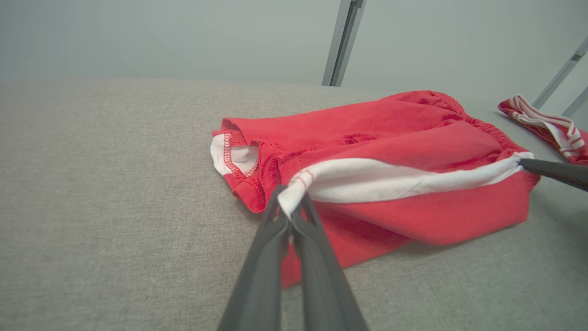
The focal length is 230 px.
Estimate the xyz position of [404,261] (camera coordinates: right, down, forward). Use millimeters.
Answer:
(75, 67, 149)

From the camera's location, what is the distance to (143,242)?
132 mm

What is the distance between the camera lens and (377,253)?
0.147m

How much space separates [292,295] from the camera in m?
0.125

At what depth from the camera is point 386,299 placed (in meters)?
0.131

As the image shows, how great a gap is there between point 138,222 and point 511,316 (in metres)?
0.245

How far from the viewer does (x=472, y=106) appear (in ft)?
1.409

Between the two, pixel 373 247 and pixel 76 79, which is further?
pixel 76 79

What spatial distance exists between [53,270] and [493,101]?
121.6 cm

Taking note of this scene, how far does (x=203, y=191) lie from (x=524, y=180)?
0.924 ft

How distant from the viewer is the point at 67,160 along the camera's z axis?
0.170 m

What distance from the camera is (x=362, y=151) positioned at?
12.7cm

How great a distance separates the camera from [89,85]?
0.917ft

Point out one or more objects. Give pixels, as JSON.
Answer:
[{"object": "crumpled garment", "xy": [547, 124]}]

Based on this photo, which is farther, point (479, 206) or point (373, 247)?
point (479, 206)

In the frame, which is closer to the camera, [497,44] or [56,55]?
[56,55]

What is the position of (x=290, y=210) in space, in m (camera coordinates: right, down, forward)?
(-0.001, 0.018, 0.081)

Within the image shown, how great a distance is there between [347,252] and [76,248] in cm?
15.8
